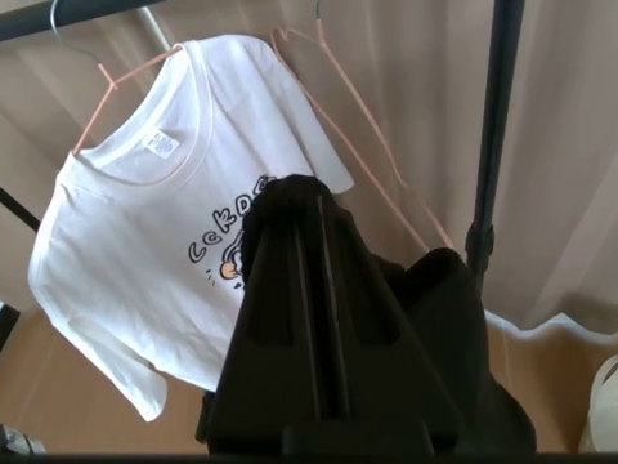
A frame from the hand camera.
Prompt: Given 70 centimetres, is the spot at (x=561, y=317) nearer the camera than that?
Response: No

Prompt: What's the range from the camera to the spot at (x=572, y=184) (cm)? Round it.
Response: It's roughly 81 centimetres from the lens.

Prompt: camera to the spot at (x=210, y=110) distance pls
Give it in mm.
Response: It's roughly 539 millimetres from the lens.

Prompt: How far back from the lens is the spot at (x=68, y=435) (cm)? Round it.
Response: Roughly 143 centimetres from the viewpoint.

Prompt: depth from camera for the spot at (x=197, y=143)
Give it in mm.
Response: Estimated at 540 millimetres.

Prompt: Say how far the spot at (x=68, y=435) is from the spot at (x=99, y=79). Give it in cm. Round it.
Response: Best guess: 136 centimetres.

